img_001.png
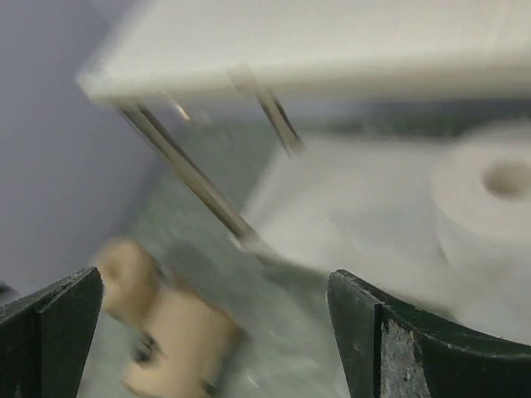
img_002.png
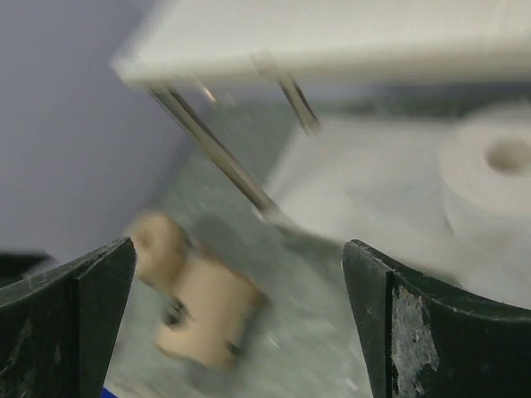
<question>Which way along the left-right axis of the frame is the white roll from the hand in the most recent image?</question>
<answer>Right.</answer>
